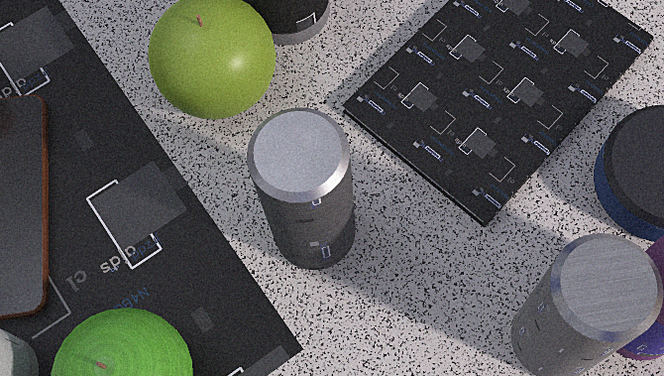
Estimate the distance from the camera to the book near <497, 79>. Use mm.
572 millimeters.
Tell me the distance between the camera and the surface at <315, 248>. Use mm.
493 millimeters.
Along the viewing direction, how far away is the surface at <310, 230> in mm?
462 millimeters.
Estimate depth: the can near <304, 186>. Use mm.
418 millimeters.
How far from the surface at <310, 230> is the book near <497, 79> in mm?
193 millimeters.
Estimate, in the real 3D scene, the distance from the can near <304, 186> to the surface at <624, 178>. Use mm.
218 millimeters.
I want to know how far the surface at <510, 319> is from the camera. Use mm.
523 millimeters.
